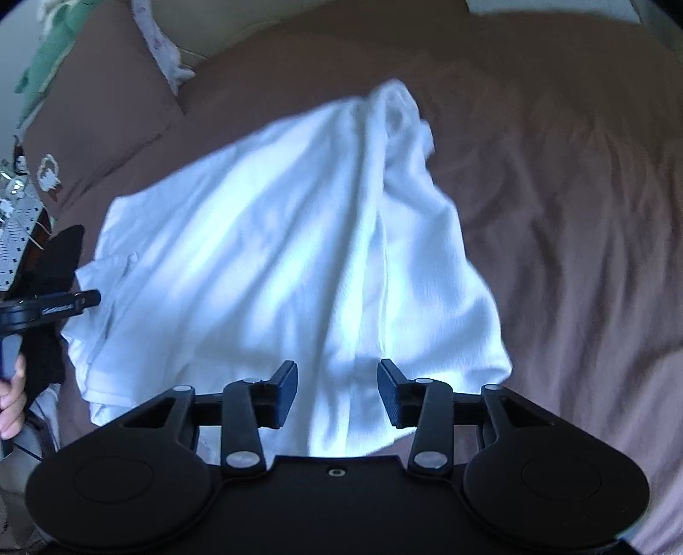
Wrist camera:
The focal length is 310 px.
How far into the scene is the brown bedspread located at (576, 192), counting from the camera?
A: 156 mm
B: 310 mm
A: 156 mm
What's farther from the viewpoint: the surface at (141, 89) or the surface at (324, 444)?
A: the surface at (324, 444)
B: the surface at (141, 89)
B: the surface at (141, 89)
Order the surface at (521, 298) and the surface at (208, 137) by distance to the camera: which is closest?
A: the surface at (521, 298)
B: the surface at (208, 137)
A: the surface at (521, 298)
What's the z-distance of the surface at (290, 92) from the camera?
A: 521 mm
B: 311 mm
B: 311 mm
